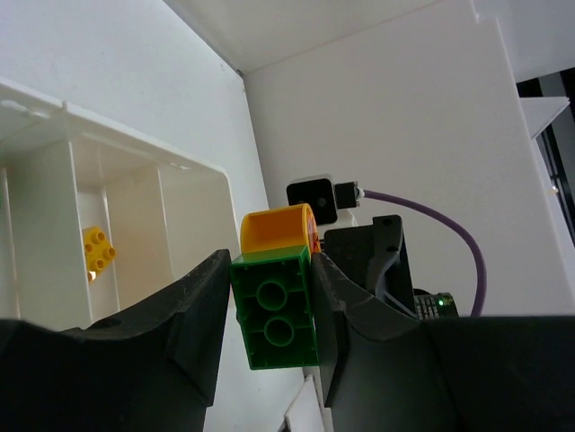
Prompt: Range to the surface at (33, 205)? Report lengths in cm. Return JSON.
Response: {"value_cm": 23.0}

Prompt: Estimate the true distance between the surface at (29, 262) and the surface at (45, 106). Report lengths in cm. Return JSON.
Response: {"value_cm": 10.5}

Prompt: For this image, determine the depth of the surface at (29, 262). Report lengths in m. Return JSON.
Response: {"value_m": 0.229}

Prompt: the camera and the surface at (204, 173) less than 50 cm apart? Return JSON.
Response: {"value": true}

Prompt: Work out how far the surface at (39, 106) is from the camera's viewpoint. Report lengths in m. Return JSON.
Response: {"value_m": 0.190}

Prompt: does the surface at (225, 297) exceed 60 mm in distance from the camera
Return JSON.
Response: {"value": true}

